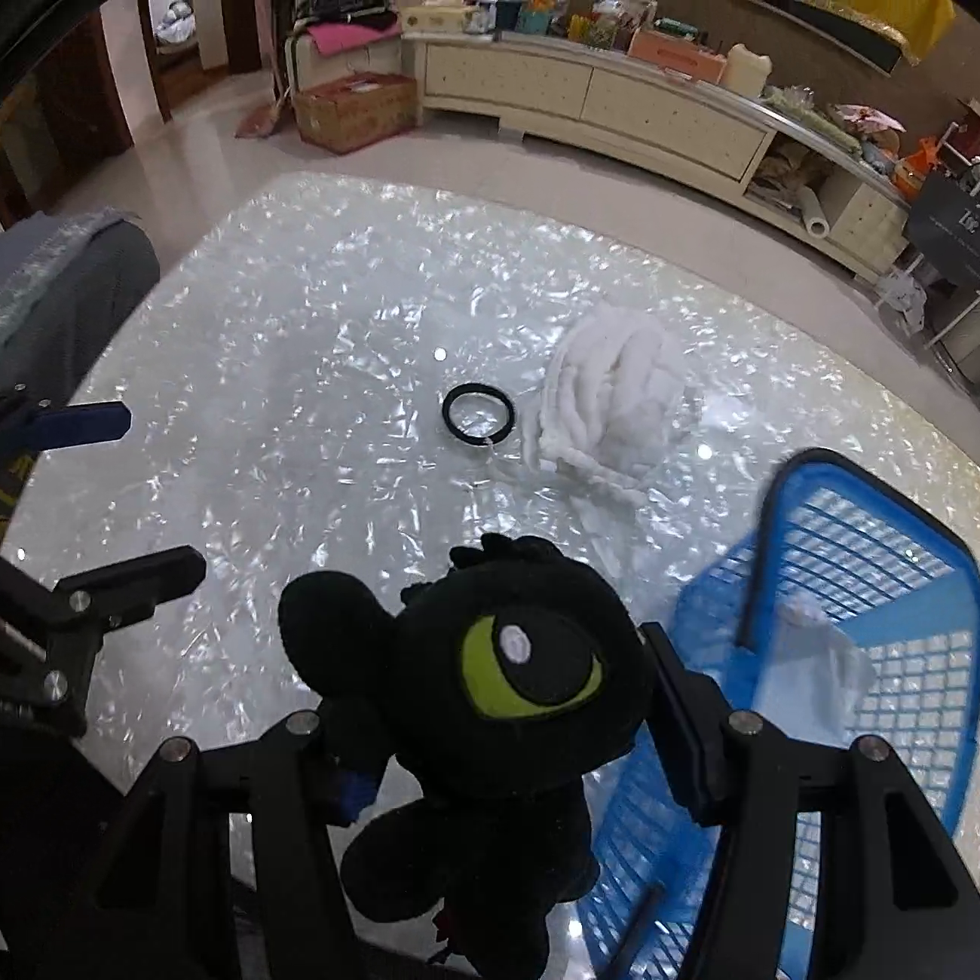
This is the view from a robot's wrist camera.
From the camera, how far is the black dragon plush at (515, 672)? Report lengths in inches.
3 in

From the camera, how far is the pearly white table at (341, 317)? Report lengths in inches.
12 in

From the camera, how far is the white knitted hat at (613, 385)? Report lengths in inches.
11 in

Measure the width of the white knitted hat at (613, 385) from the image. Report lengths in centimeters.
9 cm

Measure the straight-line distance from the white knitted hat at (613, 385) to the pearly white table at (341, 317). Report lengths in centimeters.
21 cm

